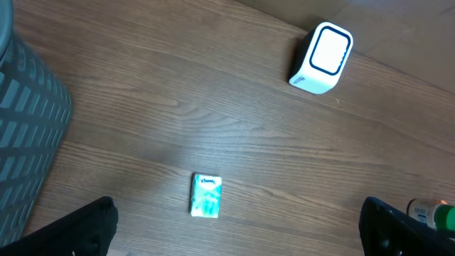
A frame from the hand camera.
| the grey ribbed bin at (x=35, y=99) lateral offset relative to the gripper (millimeters) | left 207 |
| camera range to the grey ribbed bin (millimeters) | 246 |
